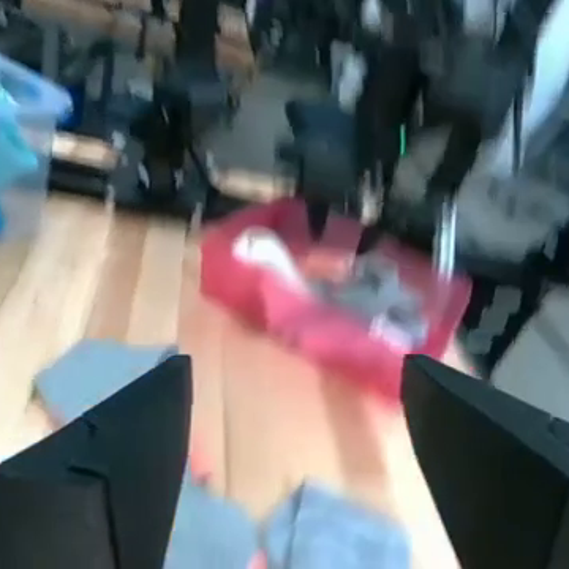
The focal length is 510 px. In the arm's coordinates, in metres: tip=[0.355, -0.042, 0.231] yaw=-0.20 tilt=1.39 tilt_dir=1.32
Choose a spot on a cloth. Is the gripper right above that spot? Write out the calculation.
Cloth: pixel (326, 535)
Where the gripper would land: below the image
Gap right in the image ≈ 0.089 m
Gap up in the image ≈ 0.116 m
Image right, in the arm's axes = (cos(yaw), sin(yaw)) = (cos(-0.20), sin(-0.20)) = (0.980, -0.199)
Image up, in the arm's axes = (-sin(yaw), cos(yaw)) = (0.199, 0.980)
Move = gap right × image right + gap up × image up = 0.089 × (0.980, -0.199) + 0.116 × (0.199, 0.980) = (0.110, 0.096) m
Target = tip + move = (0.355, -0.042) + (0.110, 0.096) = (0.465, 0.054) m
Distance to move = √(0.110² + 0.096²) = 0.146 m
Lined up (within 0.02 m)? 0.146 ≥ 0.02, so no
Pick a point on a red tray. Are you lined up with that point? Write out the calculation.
Red tray: pixel (305, 323)
Where the gripper would land: below the image
Gap right in the image ≈ 0.083 m
Gap up in the image ≈ 0.315 m
Image right, in the arm's axes = (cos(yaw), sin(yaw)) = (cos(-0.20), sin(-0.20)) = (0.980, -0.199)
Image up, in the arm's axes = (-sin(yaw), cos(yaw)) = (0.199, 0.980)
Move = gap right × image right + gap up × image up = 0.083 × (0.980, -0.199) + 0.315 × (0.199, 0.980) = (0.144, 0.292) m
Target = tip + move = (0.355, -0.042) + (0.144, 0.292) = (0.499, 0.250) m
Distance to move = √(0.144² + 0.292²) = 0.326 m
Lined up (within 0.02 m)? 0.326 ≥ 0.02, so no
